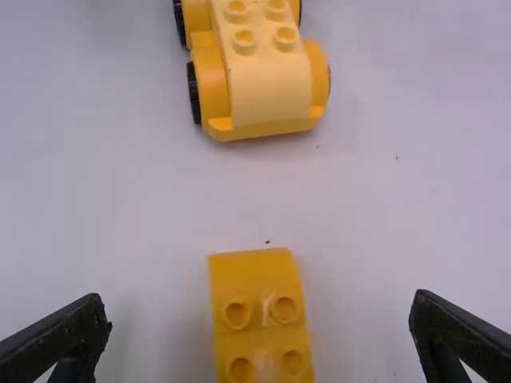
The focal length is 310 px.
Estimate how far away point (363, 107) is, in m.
0.17
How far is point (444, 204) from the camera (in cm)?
14.9
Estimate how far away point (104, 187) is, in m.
0.13
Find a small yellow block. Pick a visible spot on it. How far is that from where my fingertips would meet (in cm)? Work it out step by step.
Where the fingertips would meet: at (258, 309), depth: about 9.5 cm
Small yellow block: at (259, 279), depth: about 10.4 cm
Forward = object depth - fingertip depth = 10.4 - 9.5 = 0.9 cm
Right of the fingertips: about 0.0 cm
Down from the fingertips: about -0.7 cm
Straight-line distance = sqrt(forward^2 + right^2 + down^2) = sqrt(0.9^2 + 0.0^2 + (-0.7)^2) = 1.1 cm
